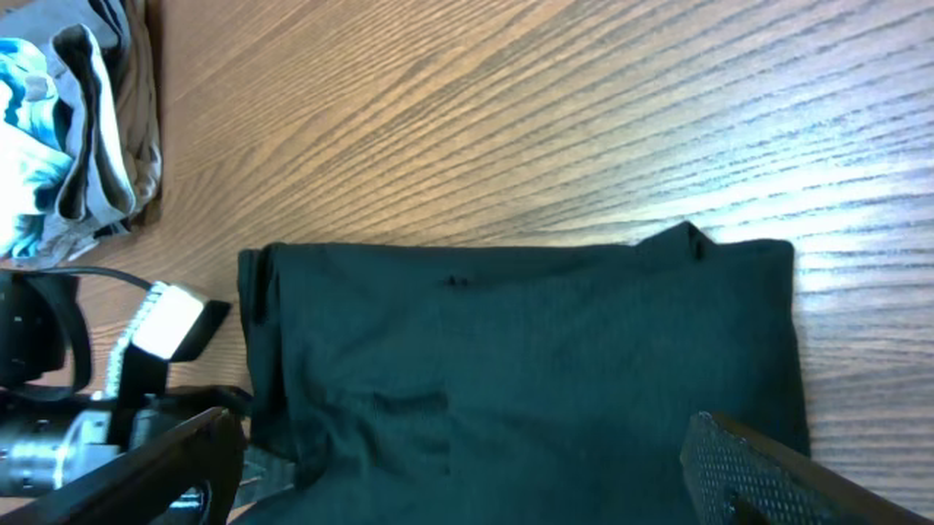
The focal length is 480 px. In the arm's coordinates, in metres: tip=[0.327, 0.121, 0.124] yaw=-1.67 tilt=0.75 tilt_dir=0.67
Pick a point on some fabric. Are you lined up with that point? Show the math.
Fabric: at (485, 379)
Where the gripper would land if lowered straight down: (625, 365)
Error right in the image ≈ -0.068 m
Error up in the image ≈ -0.012 m
Image right, in the arm's axes = (cos(yaw), sin(yaw)) = (cos(-1.67), sin(-1.67)) = (-0.099, -0.995)
Image up, in the arm's axes = (-sin(yaw), cos(yaw)) = (0.995, -0.099)
Move = error right × image right + error up × image up = -0.068 × (-0.099, -0.995) + (-0.012) × (0.995, -0.099) = (-0.005, 0.069) m
Target = tip + move = (0.327, 0.121) + (-0.005, 0.069) = (0.322, 0.190) m
Length of the move = √((-0.005)² + 0.069²) = 0.069 m
Lined up (within 0.02 m)? 0.069 ≥ 0.02, so no
